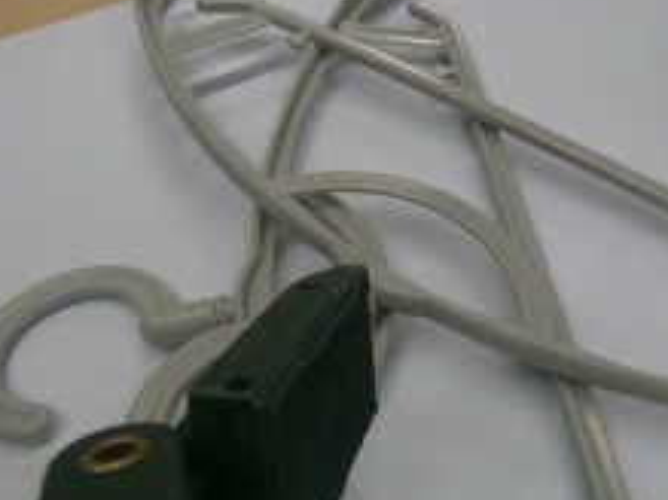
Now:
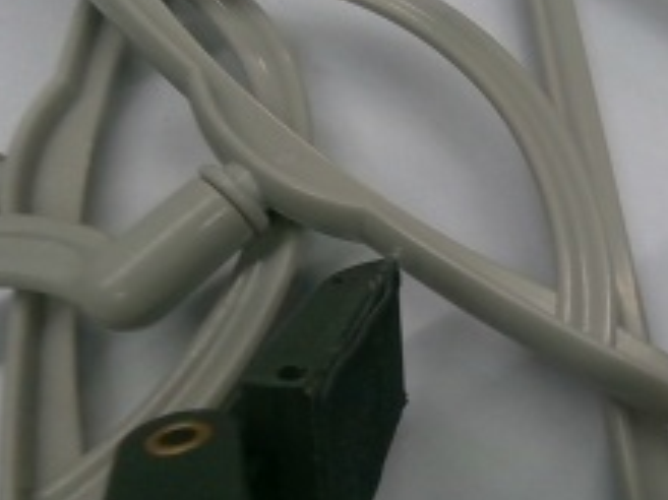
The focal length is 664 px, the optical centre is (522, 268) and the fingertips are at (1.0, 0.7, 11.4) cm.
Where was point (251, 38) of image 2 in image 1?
[346, 222]
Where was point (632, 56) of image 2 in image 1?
[554, 210]
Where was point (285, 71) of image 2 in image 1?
[366, 235]
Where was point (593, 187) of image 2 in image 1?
[538, 277]
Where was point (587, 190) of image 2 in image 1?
[535, 278]
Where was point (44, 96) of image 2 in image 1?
[246, 264]
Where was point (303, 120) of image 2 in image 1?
[382, 261]
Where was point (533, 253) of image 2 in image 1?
[510, 311]
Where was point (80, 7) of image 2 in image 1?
[256, 212]
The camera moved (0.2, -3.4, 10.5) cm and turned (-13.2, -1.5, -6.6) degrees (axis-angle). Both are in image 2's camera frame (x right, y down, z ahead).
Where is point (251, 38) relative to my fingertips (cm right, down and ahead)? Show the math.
Same point in image 1: (346, 222)
Lens distortion: small
Without the rotation = (346, 222) rotated by (13.2, 1.5, 6.6) degrees = (372, 44)
Shift in x = 372 − 251 = 121 px
Pixels from centre = 372 − 522 = -150 px
Depth = (focal length × move right − pixels from centre × move ahead) ÷ shift = (664 × 0.2 − (-150) × 10.5) ÷ 121 = (132.8 − (-1575)) ÷ 121 = 1707.8 ÷ 121 = 14.1 cm
Right of the camera = (x − centre x) × depth ÷ focal length = (251 − 522) × 14.1 ÷ 664 = -5.8 cm
Down from the camera = (y − centre y) × depth ÷ focal length = (38 − 268) × 14.1 ÷ 664 = -4.9 cm
Offset = (right, down, depth) − fingertips = (-5.8, -4.9, 14.1) − (1.0, 0.7, 11.4) = (-6.8, -5.6, 2.7) cm
Would closing now pinch that exact spot? no
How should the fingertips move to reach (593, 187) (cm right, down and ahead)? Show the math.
Same point in image 1: (538, 277)
Lens distortion: small
Without the rotation = (538, 277) rotated by (13.2, 1.5, 6.6) degrees = (564, 125)
Shift in y = 125 − 187 = -62 px
Pixels from centre = 125 − 268 = -143 px
Depth = (focal length × move down − pixels from centre × move ahead) ÷ shift = (664 × (-3.4) − (-143) × 10.5) ÷ (-62) = (-2257.6 − (-1501.5)) ÷ (-62) = -756.1 ÷ (-62) = 12.2 cm
Right of the camera = (x − centre x) × depth ÷ focal length = (593 − 522) × 12.2 ÷ 664 = 1.3 cm
Down from the camera = (y − centre y) × depth ÷ focal length = (187 − 268) × 12.2 ÷ 664 = -1.5 cm
Offset = (right, down, depth) − fingertips = (1.3, -1.5, 12.2) − (1.0, 0.7, 11.4) = (0.3, -2.2, 0.8) cm
Would closing now pinch that exact spot? no
